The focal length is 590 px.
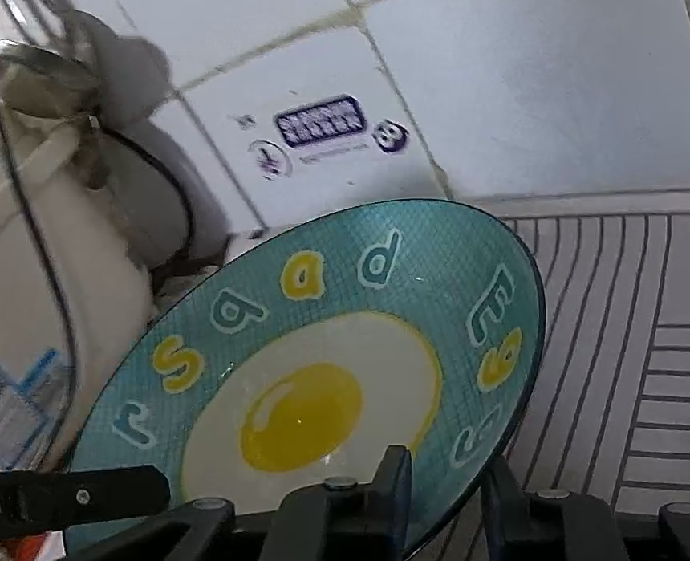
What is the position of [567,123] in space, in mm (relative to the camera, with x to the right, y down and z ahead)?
(106, -78, 268)

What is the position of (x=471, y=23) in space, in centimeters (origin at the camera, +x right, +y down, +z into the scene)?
(5.5, -12.1, 25.6)

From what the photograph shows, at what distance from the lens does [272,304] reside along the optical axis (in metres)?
0.248

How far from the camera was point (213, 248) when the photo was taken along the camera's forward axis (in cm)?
46.9

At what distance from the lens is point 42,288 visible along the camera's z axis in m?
0.337

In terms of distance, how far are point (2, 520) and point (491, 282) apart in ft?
0.539

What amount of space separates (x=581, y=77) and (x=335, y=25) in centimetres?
12.7

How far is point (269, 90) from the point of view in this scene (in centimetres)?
34.1

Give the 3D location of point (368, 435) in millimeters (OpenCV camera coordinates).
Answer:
(7, 50, 190)

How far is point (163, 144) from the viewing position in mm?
419

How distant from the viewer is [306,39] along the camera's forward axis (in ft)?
0.996

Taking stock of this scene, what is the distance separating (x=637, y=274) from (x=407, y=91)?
15.2cm

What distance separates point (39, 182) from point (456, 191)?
255 millimetres

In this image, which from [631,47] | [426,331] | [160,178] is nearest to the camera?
[426,331]

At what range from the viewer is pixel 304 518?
0.279ft

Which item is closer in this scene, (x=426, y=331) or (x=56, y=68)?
(x=426, y=331)

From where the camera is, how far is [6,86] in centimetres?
32.2

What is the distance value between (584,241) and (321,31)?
17.2 centimetres

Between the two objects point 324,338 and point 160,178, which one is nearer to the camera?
point 324,338

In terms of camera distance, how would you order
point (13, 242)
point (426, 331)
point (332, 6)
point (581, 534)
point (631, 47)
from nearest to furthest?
point (581, 534), point (426, 331), point (631, 47), point (332, 6), point (13, 242)

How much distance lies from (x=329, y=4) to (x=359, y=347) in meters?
0.179

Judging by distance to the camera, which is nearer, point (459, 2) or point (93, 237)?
point (459, 2)

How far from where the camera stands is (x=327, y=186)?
1.232 feet
